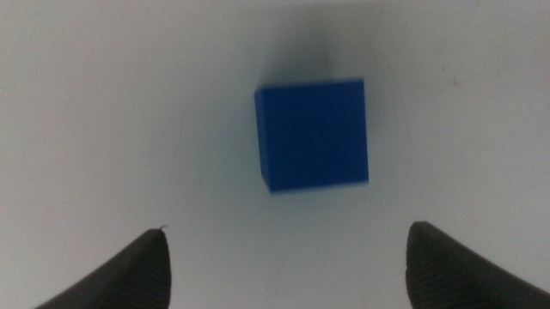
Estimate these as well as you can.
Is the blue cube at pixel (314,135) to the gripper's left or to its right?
right
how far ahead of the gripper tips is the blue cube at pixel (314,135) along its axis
about 7.6cm
